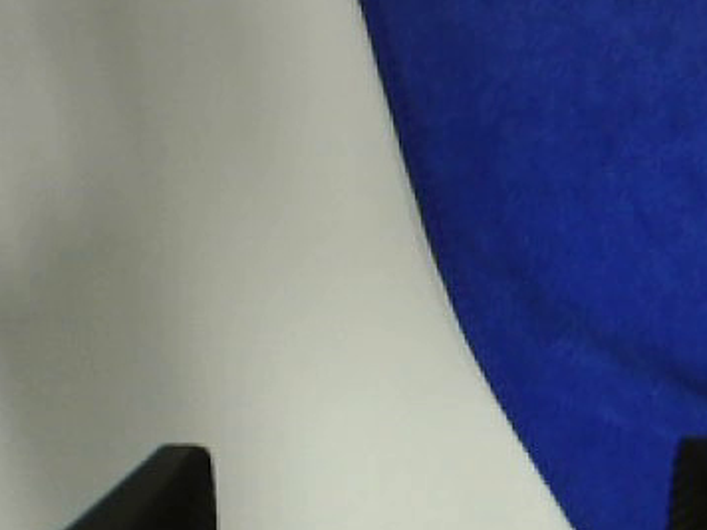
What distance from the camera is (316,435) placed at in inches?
11.08

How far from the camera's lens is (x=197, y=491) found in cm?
11.1

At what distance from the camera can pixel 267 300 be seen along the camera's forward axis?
27.4cm

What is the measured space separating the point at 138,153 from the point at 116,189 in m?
0.011

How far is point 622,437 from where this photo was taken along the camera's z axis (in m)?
0.306

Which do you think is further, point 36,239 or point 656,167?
point 656,167

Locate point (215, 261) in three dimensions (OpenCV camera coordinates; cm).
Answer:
(-3.7, -0.1, 26.9)

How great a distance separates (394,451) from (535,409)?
4.6 cm

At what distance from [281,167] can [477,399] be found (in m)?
0.091

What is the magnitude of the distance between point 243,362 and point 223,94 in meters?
0.073

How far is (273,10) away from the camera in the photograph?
26.7 cm

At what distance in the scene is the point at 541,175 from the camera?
0.290m

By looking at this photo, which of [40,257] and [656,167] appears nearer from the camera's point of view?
[40,257]

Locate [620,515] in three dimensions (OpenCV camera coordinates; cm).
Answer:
(8.5, 8.0, 30.9)

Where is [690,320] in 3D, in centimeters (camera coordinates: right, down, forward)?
(10.8, 1.8, 30.9)

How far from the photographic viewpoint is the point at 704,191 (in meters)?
0.305

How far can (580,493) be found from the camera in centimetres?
30.5

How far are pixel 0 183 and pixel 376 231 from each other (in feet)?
0.321

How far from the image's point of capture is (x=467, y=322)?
289 mm
